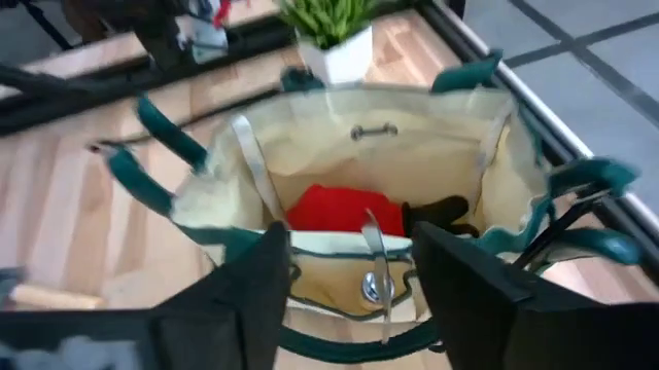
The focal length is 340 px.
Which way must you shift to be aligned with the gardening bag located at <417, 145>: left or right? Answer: Right, I think.
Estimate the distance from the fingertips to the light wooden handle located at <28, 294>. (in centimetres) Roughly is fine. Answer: approx 38 cm
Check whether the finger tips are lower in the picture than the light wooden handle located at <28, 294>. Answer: No.
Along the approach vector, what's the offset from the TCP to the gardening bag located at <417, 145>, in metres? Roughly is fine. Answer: It's 0.13 m.
